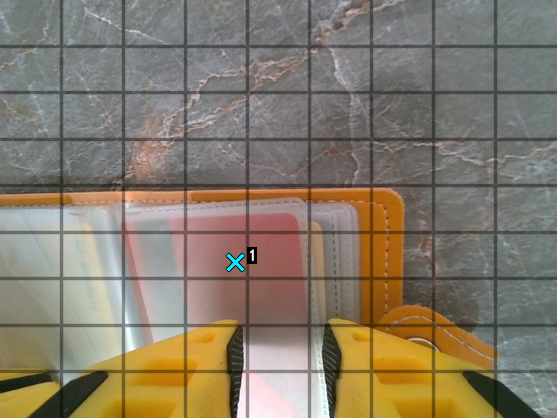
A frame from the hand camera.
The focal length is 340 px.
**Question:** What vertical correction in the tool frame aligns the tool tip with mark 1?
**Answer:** 16 millimeters up

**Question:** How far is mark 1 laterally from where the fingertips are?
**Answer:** 14 millimeters to the left

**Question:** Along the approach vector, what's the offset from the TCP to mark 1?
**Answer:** 11 millimeters

